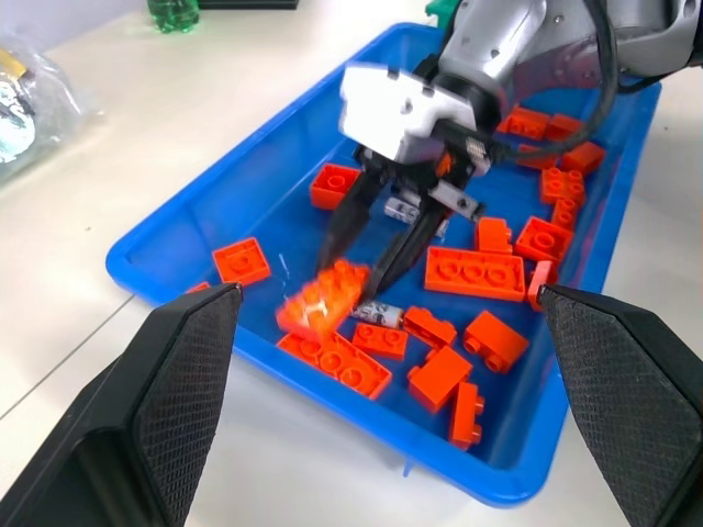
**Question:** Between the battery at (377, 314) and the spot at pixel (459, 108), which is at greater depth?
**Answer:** battery at (377, 314)

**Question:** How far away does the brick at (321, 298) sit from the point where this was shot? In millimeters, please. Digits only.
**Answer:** 237

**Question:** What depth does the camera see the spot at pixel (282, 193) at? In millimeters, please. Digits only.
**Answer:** 326

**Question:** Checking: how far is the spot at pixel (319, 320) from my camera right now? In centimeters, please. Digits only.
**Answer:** 22.8

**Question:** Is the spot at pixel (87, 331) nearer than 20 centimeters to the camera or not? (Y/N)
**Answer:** N

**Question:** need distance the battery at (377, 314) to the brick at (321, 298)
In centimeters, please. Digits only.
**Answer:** 3.5

